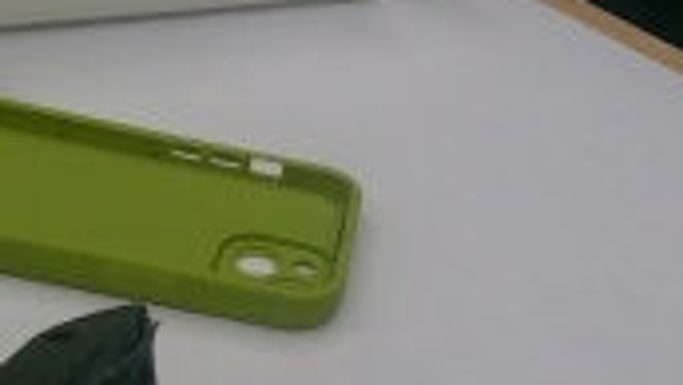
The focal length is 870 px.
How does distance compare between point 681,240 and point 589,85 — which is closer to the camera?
point 681,240

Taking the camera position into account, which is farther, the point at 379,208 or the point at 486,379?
the point at 379,208

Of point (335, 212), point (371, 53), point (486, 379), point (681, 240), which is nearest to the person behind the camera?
point (486, 379)

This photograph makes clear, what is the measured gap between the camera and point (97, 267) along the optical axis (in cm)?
24.8

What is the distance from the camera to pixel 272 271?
268 millimetres

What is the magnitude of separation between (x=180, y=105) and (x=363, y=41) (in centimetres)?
12.4

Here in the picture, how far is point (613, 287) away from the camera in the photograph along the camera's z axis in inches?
11.70

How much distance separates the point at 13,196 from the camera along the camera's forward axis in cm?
28.0

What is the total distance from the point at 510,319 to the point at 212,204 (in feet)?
0.345

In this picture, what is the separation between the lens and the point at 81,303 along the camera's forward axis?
24.8 centimetres

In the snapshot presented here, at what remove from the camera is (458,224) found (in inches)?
12.40

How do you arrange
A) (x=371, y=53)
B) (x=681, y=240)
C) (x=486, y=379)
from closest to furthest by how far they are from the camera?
(x=486, y=379) < (x=681, y=240) < (x=371, y=53)

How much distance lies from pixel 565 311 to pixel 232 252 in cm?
11.0

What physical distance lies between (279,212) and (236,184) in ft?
0.066

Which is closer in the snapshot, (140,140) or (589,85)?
(140,140)

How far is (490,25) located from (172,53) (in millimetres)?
193

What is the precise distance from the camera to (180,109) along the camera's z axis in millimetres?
350

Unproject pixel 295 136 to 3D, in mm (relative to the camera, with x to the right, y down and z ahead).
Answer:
(-17, -21, 348)

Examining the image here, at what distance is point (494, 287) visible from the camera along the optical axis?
285 millimetres

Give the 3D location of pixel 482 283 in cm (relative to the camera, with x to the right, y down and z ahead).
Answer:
(4.8, 3.1, 28.7)

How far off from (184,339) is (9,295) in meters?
0.049

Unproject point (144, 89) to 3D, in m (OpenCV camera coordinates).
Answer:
(-0.077, -0.040, 0.360)

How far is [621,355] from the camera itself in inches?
10.48
